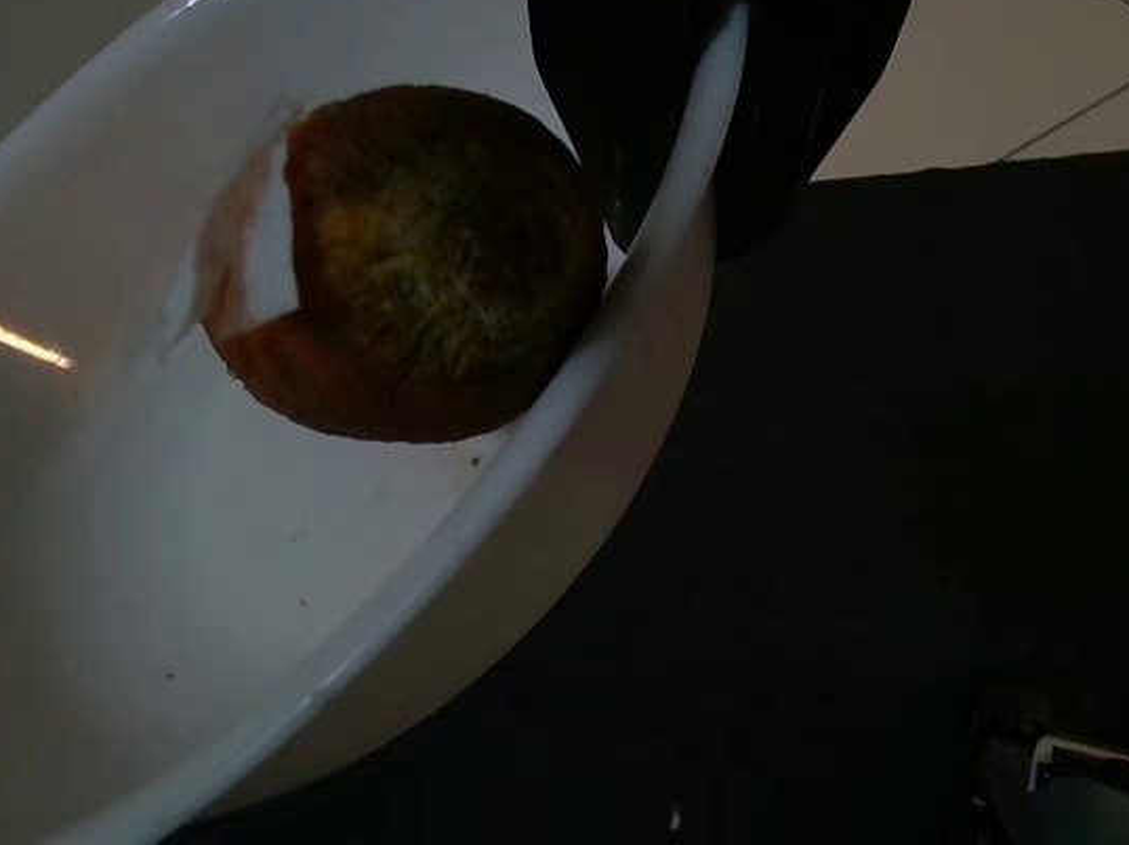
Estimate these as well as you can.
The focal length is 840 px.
Drag the white bowl at pixel [198, 587] horizontally toward the nearest side edge of the frame. Which of its sides is at the front, left or right? Left.
Is the white bowl at pixel [198, 587] lost if only the right half of the frame is kept? Yes.
